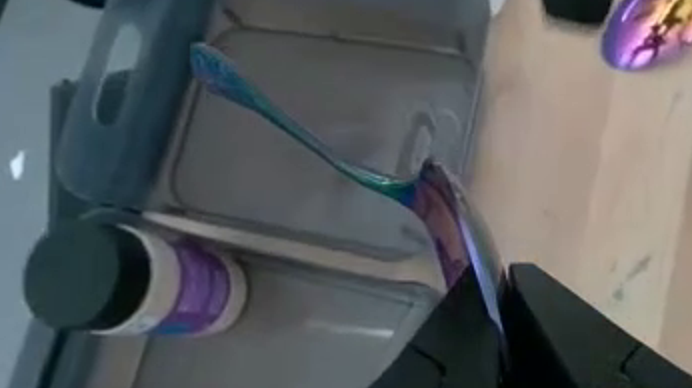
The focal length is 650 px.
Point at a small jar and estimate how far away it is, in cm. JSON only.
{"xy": [121, 283], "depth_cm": 25.7}
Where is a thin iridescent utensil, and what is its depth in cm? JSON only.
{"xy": [433, 195], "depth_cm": 11.7}
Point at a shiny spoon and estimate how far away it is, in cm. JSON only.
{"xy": [663, 13], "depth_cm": 34.8}
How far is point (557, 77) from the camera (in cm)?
36.2
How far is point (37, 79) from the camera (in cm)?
146.3
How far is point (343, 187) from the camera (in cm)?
36.9
